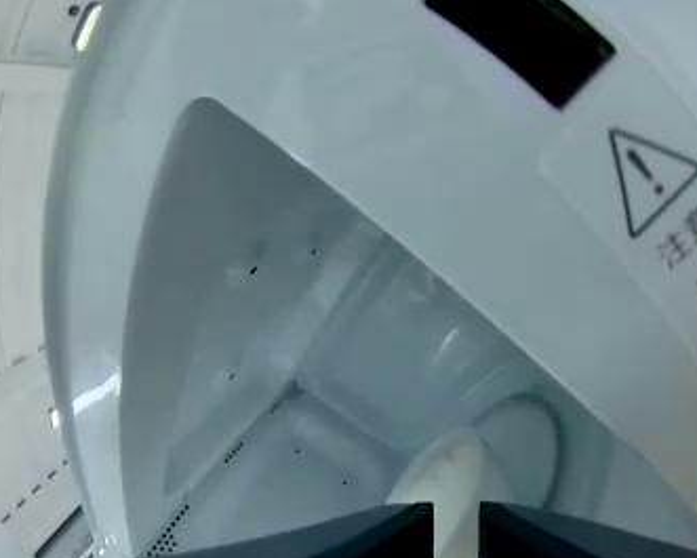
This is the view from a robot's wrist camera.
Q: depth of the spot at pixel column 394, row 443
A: 0.36 m
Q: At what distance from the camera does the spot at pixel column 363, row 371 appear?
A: 0.36 m
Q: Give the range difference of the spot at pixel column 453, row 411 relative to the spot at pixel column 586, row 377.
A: 0.27 m
